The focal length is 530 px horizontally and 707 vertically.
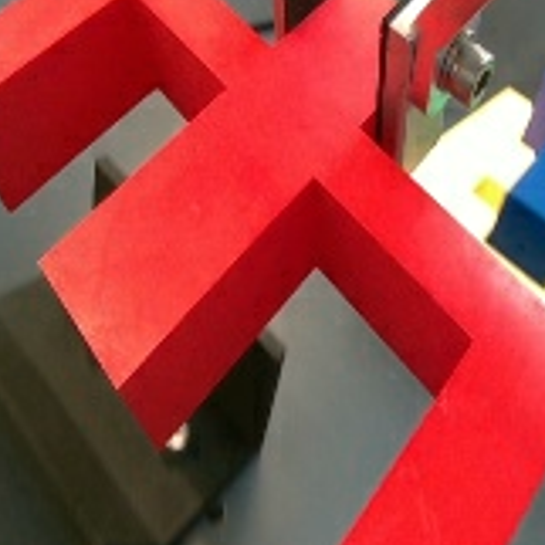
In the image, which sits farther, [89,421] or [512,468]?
[89,421]

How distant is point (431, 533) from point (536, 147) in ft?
1.17

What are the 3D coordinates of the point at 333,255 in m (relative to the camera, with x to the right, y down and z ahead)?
(0.015, -0.003, 0.129)

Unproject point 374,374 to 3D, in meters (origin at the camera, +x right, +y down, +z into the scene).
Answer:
(0.055, 0.041, 0.287)

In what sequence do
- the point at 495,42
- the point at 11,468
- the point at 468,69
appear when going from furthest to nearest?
the point at 495,42 > the point at 11,468 > the point at 468,69

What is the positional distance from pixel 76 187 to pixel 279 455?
0.573 feet

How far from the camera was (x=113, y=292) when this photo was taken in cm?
11.0

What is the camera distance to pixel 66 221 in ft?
1.00

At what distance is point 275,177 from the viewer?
11.8cm

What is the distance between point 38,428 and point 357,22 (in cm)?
14.7

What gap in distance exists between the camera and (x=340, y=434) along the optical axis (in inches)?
10.17

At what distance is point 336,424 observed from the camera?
0.859 feet

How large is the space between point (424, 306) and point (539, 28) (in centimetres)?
48.7

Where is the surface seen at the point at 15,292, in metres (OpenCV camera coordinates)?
(-0.119, 0.006, 0.258)

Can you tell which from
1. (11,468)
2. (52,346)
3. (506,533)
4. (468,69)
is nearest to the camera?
(506,533)

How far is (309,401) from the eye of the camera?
0.875ft

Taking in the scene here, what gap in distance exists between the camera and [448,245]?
4.23 inches

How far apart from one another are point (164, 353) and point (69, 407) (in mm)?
138

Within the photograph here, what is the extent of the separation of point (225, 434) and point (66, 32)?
0.14 m

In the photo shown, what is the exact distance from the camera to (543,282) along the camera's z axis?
27.1cm

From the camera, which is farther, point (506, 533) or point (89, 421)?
point (89, 421)

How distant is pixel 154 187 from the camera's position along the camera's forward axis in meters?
0.12

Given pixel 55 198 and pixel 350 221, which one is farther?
pixel 55 198
